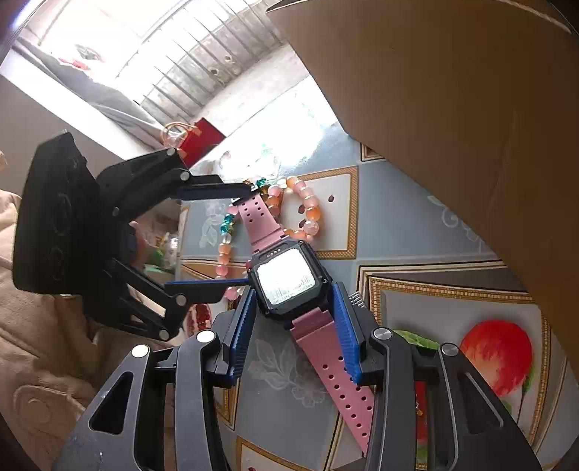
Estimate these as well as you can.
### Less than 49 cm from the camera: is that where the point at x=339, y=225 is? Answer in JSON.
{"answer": true}

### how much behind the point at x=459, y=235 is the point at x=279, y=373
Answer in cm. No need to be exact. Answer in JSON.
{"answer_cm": 4}

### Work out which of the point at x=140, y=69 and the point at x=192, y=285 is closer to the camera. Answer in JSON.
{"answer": "point at x=192, y=285"}

